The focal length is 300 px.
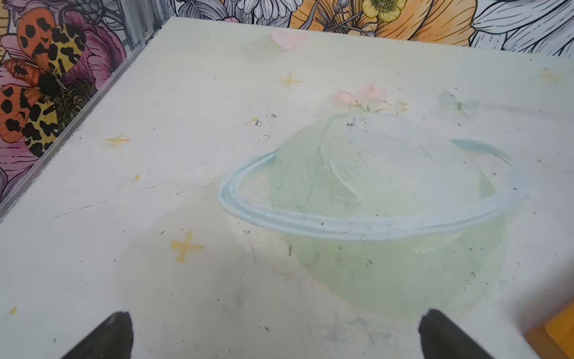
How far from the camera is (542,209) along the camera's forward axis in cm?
25.8

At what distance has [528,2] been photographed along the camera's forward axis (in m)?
0.384

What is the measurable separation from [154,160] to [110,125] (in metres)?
0.071

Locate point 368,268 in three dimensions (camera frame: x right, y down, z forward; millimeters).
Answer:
(59, 59, 222)

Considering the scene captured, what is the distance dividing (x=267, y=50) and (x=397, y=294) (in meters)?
0.311

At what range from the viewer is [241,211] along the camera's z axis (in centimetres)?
24.4

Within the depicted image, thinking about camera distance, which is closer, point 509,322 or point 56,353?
point 56,353

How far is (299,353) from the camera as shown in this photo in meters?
0.189

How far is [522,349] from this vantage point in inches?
7.70

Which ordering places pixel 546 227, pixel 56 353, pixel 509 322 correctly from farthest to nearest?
1. pixel 546 227
2. pixel 509 322
3. pixel 56 353

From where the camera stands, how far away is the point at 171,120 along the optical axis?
0.304 meters

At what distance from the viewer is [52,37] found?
31.1cm

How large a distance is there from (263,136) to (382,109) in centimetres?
13.5

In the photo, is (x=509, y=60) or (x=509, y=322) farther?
(x=509, y=60)

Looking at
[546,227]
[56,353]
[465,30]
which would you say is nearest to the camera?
[56,353]

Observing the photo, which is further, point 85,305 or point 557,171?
point 557,171

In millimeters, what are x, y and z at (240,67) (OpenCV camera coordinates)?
(-59, -133, 364)

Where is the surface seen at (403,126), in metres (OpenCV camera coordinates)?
(0.121, -0.053, 0.312)

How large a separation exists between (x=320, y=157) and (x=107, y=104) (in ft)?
0.771

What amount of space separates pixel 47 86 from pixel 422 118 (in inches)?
16.30

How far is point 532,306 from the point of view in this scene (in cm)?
21.0

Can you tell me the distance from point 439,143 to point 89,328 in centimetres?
32.2

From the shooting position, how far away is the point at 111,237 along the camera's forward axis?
0.741ft
